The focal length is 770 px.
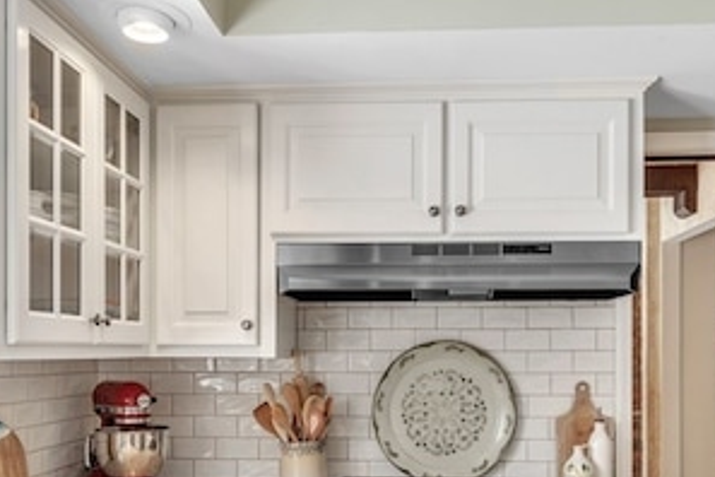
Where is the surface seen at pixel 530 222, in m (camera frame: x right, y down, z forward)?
(0.50, -0.04, 2.18)

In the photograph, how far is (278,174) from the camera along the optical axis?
2307 mm

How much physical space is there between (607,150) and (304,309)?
3.64 feet

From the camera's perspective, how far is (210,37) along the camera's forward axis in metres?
2.01

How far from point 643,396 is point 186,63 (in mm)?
3508

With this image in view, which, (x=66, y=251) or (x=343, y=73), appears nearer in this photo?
(x=66, y=251)

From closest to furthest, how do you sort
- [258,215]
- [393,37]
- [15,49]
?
1. [15,49]
2. [393,37]
3. [258,215]

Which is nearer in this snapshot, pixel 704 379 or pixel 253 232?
pixel 253 232

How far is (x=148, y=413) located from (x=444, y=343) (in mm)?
976

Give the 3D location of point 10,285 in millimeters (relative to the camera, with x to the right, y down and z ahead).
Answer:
(-689, 100, 1573)

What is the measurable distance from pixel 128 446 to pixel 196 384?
41 centimetres

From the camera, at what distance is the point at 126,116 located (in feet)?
7.31

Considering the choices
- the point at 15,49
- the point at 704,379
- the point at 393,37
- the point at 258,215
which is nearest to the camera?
the point at 15,49

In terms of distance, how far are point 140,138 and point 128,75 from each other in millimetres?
179

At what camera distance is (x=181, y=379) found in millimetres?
2638

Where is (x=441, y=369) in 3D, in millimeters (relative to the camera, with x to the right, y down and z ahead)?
(286, 445, 2528)

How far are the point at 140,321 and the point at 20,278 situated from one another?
709 mm

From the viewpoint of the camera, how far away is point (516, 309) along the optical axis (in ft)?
8.31

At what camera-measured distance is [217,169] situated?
2360mm

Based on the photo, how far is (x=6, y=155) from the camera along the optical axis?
5.23 ft

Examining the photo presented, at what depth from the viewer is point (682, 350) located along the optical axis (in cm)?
480

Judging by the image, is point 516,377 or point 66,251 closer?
point 66,251

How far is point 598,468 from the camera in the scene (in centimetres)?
231
